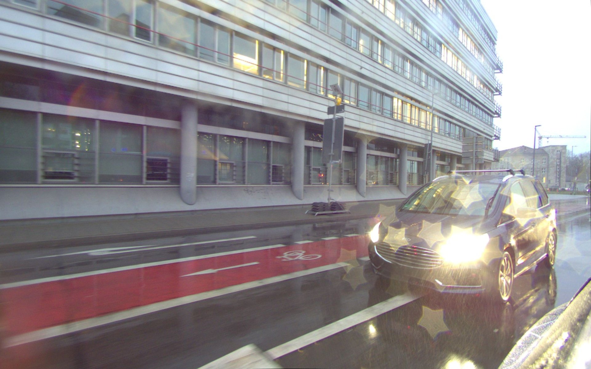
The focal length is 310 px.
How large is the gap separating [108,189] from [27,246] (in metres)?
4.01

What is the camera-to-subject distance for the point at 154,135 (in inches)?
472

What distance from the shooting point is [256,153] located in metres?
15.2

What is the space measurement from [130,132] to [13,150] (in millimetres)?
3335

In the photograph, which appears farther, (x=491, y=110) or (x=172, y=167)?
(x=491, y=110)

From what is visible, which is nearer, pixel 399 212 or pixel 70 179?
pixel 399 212

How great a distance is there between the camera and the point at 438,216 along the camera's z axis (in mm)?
4425

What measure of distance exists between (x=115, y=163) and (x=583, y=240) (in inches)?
581

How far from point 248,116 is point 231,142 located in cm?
148

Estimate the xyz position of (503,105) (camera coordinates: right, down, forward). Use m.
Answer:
(31.65, -10.92, 45.68)

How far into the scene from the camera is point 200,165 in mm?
13067

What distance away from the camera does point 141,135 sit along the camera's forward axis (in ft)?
38.2

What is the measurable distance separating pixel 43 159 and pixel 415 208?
10.9 m

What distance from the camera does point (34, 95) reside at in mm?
9478

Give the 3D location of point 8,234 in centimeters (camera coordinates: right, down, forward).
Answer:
(-679, 123, 732)

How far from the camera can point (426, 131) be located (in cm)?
2560

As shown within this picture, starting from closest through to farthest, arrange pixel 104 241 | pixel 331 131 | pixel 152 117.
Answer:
pixel 104 241 < pixel 152 117 < pixel 331 131

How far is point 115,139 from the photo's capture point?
1107 centimetres

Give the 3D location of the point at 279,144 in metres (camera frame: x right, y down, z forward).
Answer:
(-0.63, -1.84, 16.26)

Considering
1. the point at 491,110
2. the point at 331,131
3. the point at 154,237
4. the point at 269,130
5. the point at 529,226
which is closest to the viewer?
the point at 529,226

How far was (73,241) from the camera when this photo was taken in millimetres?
7332

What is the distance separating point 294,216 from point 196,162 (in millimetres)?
4715

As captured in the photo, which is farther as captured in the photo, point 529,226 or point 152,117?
point 152,117
